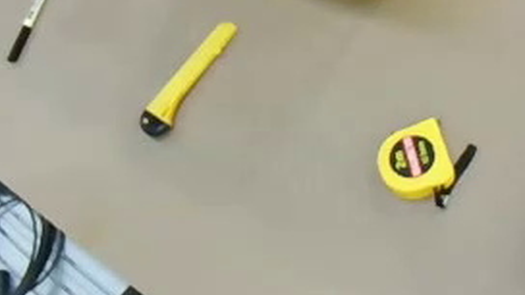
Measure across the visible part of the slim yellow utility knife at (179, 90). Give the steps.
Actual size ≈ 14.6 cm
Opposite edges: (147, 131), (233, 25)
Size in pixels = sqrt((233 - 147)^2 + (131 - 25)^2) = 136 px
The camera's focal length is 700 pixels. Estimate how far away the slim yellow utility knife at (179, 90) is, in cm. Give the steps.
Distance = focal length * actual size / size in pixels = 700 * 14.6 / 136 = 75.1 cm
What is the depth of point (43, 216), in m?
0.778
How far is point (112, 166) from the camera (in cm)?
77.2
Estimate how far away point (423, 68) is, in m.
0.643
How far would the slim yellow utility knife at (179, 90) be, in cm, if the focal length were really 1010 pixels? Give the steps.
Distance = focal length * actual size / size in pixels = 1010 * 14.6 / 136 = 108.4 cm
